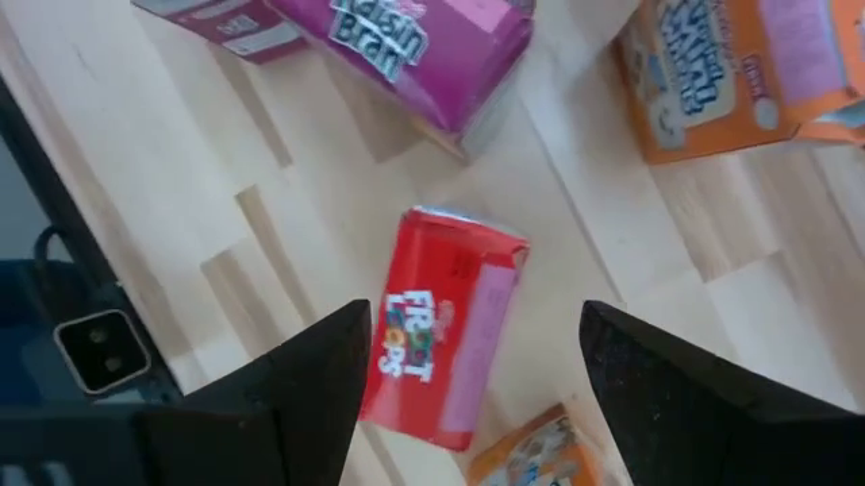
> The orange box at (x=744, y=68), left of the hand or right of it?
Right.
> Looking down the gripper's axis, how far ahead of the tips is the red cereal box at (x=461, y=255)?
~23 millimetres.
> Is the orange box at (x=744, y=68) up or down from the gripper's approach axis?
Up.
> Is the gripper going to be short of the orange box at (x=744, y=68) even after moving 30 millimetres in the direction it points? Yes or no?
Yes.
